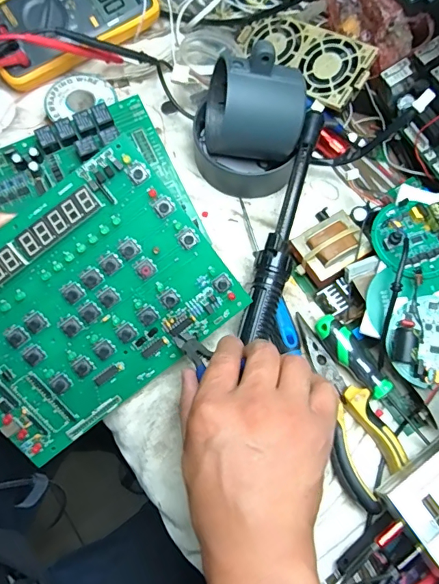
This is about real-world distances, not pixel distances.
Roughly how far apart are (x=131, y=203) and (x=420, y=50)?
291 millimetres

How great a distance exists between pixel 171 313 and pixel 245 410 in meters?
0.124

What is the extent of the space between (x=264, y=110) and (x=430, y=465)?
11.96 inches

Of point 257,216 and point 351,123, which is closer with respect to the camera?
point 257,216

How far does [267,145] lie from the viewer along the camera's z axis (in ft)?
1.314

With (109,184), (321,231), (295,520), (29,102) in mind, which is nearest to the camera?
(295,520)

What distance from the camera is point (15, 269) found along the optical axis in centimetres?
32.6

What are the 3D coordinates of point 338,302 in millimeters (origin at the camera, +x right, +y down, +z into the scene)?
(102, 9, 383)

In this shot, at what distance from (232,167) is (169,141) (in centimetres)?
8.1

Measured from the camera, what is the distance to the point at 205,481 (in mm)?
248

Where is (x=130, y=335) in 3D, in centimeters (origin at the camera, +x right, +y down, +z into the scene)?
(-7.0, 3.4, 35.1)

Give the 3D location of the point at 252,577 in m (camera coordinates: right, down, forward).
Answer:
(0.017, 0.147, 0.229)

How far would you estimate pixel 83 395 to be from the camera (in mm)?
357

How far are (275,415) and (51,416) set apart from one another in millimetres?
197

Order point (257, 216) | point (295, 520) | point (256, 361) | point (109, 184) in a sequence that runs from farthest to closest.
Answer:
point (257, 216) > point (109, 184) > point (256, 361) > point (295, 520)

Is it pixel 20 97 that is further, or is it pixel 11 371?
pixel 20 97

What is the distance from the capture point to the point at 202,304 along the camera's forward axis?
356 mm

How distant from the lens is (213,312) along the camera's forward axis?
1.172ft

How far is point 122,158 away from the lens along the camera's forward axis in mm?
326

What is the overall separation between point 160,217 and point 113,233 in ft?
0.121

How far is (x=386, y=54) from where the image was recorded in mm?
412

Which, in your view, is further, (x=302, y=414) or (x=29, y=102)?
(x=29, y=102)

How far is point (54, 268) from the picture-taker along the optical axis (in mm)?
335
